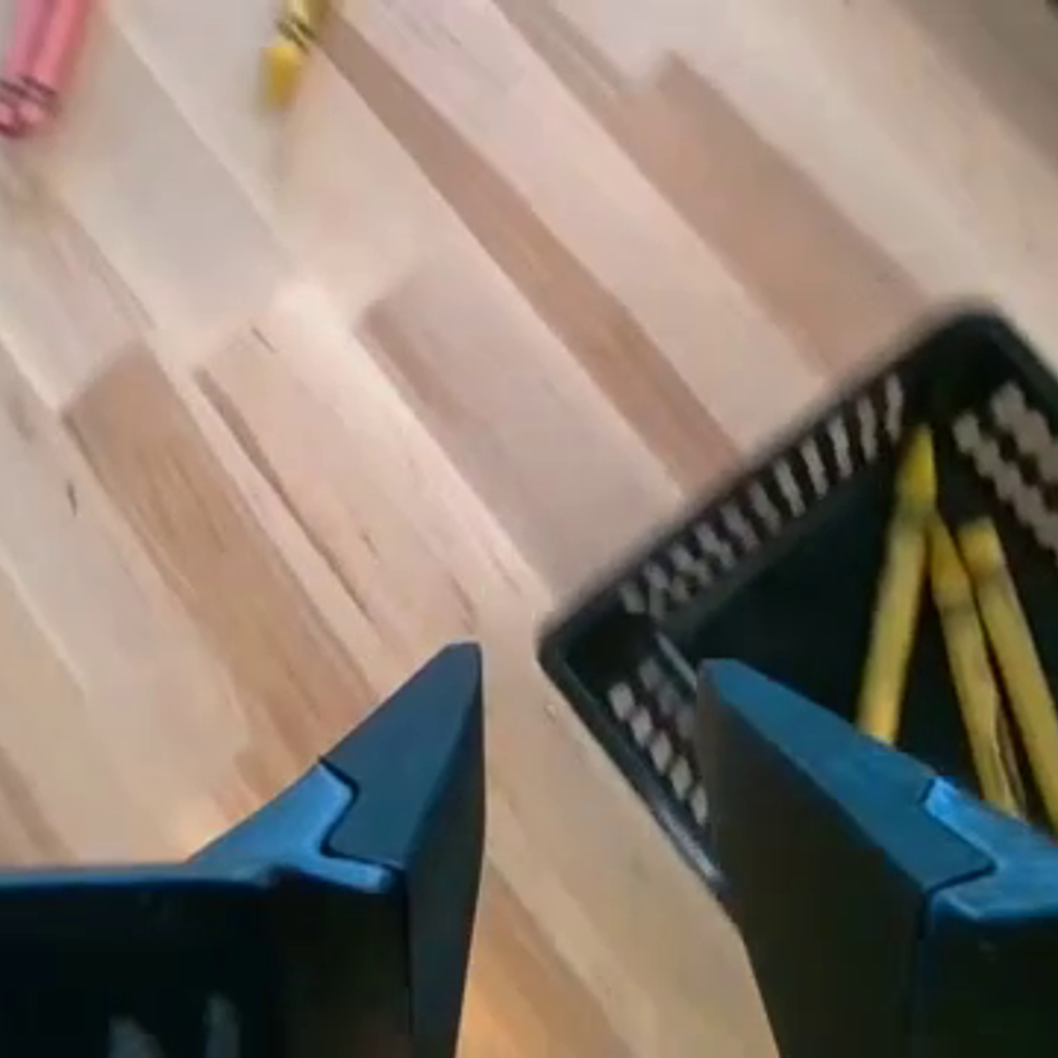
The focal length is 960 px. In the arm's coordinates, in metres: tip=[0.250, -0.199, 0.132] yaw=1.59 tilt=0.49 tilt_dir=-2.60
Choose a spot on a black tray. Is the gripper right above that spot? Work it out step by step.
Black tray: at (712, 601)
Where the gripper would land: (710, 636)
Offset right in the image ≈ 0.001 m
Offset up in the image ≈ 0.009 m
Image right, in the arm's axes = (cos(yaw), sin(yaw)) = (cos(1.59), sin(1.59)) = (-0.019, 1.000)
Image up, in the arm's axes = (-sin(yaw), cos(yaw)) = (-1.000, -0.019)
Move = offset right × image right + offset up × image up = 0.001 × (-0.019, 1.000) + 0.009 × (-1.000, -0.019) = (-0.009, 0.001) m
Target = tip + move = (0.250, -0.199) + (-0.009, 0.001) = (0.241, -0.198) m
Length of the move = √((-0.009)² + 0.001²) = 0.009 m
Lined up (within 0.02 m)? 0.009 < 0.02, so yes
